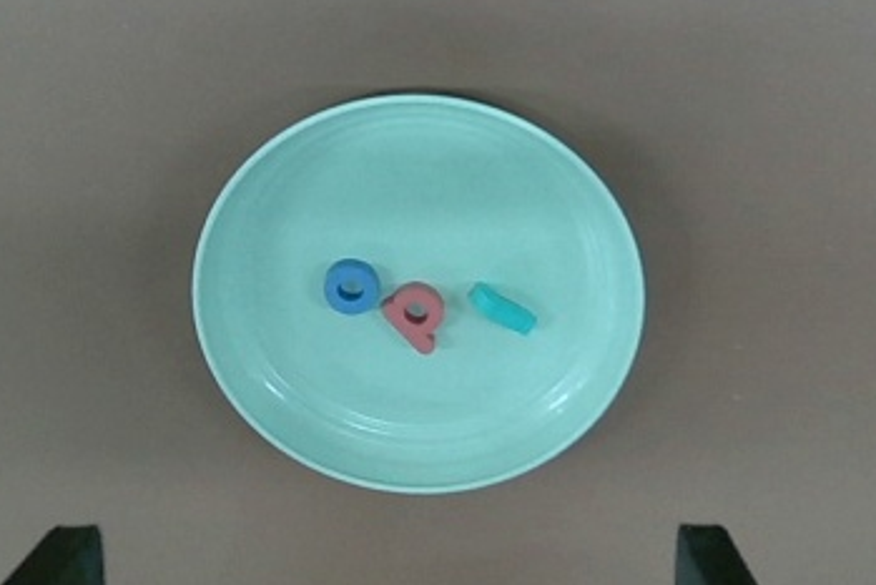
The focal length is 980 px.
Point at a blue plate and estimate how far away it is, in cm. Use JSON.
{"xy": [443, 192], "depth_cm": 42.9}
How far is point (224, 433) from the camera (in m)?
0.48
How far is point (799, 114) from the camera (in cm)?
42.0
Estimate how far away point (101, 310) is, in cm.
45.7
